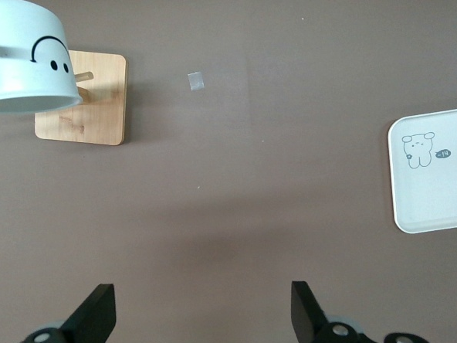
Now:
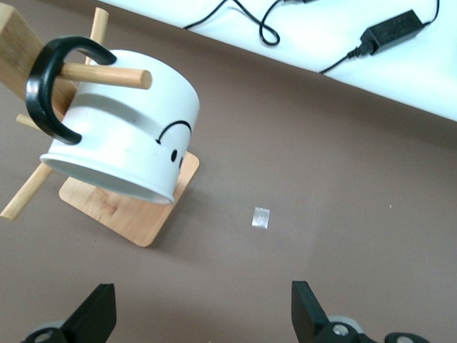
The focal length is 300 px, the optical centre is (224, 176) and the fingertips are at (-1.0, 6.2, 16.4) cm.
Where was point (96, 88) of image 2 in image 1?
out of view
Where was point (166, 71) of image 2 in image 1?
[1, 6]
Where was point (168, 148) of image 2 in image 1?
[45, 62]
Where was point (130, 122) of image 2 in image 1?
[3, 57]
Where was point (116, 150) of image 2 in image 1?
[8, 80]
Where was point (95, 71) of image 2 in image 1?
out of view
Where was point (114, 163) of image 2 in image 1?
[15, 89]
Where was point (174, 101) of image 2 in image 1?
[25, 26]
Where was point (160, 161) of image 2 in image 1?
[44, 73]
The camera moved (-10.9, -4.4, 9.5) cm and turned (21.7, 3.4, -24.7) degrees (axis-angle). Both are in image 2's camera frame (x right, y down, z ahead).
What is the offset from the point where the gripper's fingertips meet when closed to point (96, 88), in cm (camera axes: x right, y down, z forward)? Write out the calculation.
In image 1: out of view, so can't triangulate
Depth by eye ≈ 19.3 cm
Right of the camera = (x − centre x) × depth ÷ focal length = (96 − 224) × 19.3 ÷ 300 = -8.2 cm
Down from the camera = (y − centre y) × depth ÷ focal length = (88 − 176) × 19.3 ÷ 300 = -5.7 cm
Offset = (right, down, depth) − fingertips = (-8.2, -5.7, 19.3) − (-1.0, 6.2, 16.4) = (-7.2, -11.9, 2.9) cm
Is that point where the fingertips would close? no
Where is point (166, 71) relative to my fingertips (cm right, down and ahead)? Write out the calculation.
In image 1: (1, 6)
Lens distortion: small
With the camera's turn undone = (1, 6) rotated by (-21.7, -3.4, 24.7) degrees = (72, 61)
Disparity in x = 72 − 166 = -94 px
Pixels from centre = 72 − 224 = -152 px
Depth = (focal length × move right − pixels from centre × move ahead) ÷ disparity = (300 × (-10.9) − (-152) × 9.5) ÷ (-94) = (-3270 − (-1444)) ÷ (-94) = -1826 ÷ (-94) = 19.4 cm
Right of the camera = (x − centre x) × depth ÷ focal length = (166 − 224) × 19.4 ÷ 300 = -3.8 cm
Down from the camera = (y − centre y) × depth ÷ focal length = (71 − 176) × 19.4 ÷ 300 = -6.8 cm
Offset = (right, down, depth) − fingertips = (-3.8, -6.8, 19.4) − (-1.0, 6.2, 16.4) = (-2.8, -13.0, 3.0) cm
Is that point where the fingertips would close? no
